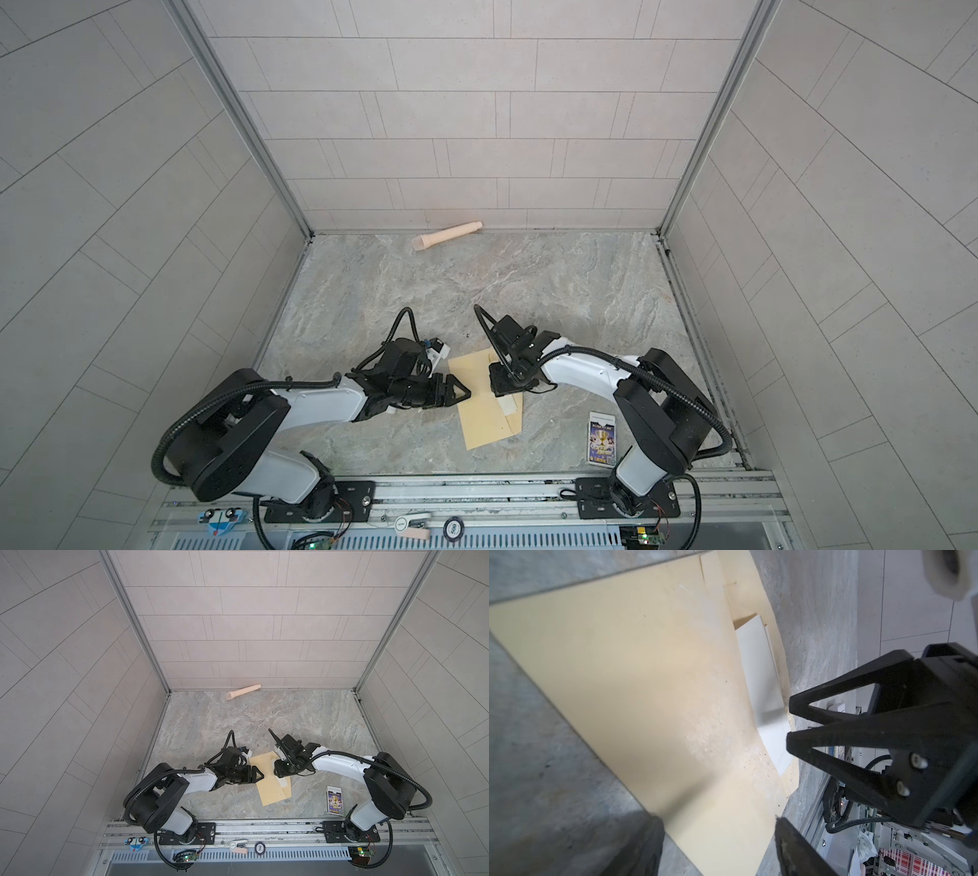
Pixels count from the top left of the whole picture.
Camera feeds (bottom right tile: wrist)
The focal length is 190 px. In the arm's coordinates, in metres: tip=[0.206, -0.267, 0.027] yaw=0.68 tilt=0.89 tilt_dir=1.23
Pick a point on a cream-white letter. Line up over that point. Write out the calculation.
Cream-white letter: pixel (763, 683)
Where the gripper would land: (687, 809)
Offset right in the image ≈ 0.075 m
Offset up in the image ≈ 0.074 m
Image right, in the arm's axes = (cos(yaw), sin(yaw)) = (cos(0.68), sin(0.68)) = (0.778, 0.629)
Image up, in the arm's axes = (-sin(yaw), cos(yaw)) = (-0.629, 0.778)
Move = offset right * image right + offset up * image up = 0.075 * (0.778, 0.629) + 0.074 * (-0.629, 0.778) = (0.012, 0.105) m
Goal = tip + move = (0.206, -0.267) + (0.012, 0.105) = (0.218, -0.162) m
Distance to move = sqrt(0.012^2 + 0.105^2) = 0.106 m
Lined up before moving (within 0.02 m)? 0.106 >= 0.02, so no
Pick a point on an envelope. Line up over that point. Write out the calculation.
Envelope: pixel (648, 683)
Where the gripper would land: (687, 809)
Offset right in the image ≈ -0.024 m
Offset up in the image ≈ 0.066 m
Image right, in the arm's axes = (cos(yaw), sin(yaw)) = (cos(0.68), sin(0.68)) = (0.778, 0.629)
Image up, in the arm's axes = (-sin(yaw), cos(yaw)) = (-0.629, 0.778)
Move = offset right * image right + offset up * image up = -0.024 * (0.778, 0.629) + 0.066 * (-0.629, 0.778) = (-0.060, 0.036) m
Goal = tip + move = (0.206, -0.267) + (-0.060, 0.036) = (0.146, -0.231) m
Distance to move = sqrt((-0.060)^2 + 0.036^2) = 0.070 m
Lined up before moving (within 0.02 m)? 0.070 >= 0.02, so no
